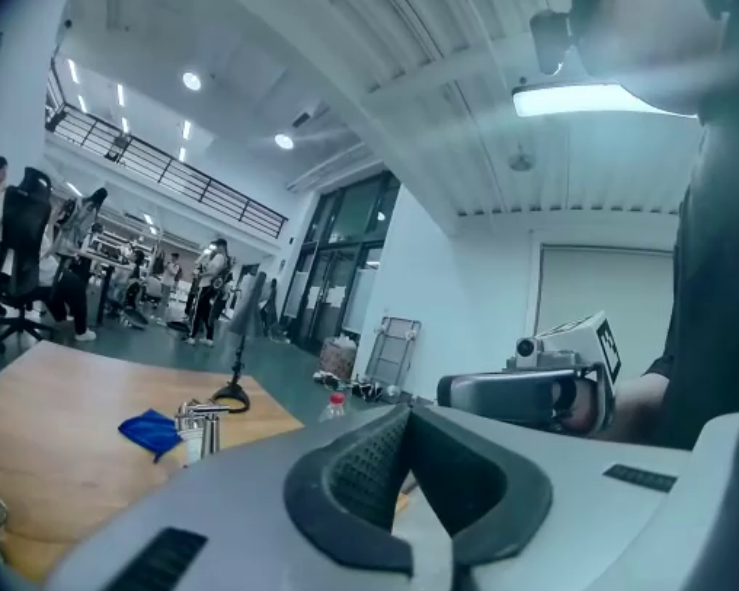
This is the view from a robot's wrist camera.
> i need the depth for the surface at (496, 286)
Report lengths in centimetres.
228 cm
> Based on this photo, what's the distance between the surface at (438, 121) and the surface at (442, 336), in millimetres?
2238 mm
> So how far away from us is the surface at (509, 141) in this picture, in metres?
1.37 m
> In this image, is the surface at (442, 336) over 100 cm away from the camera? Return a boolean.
true
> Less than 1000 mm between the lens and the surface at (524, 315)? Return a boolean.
false
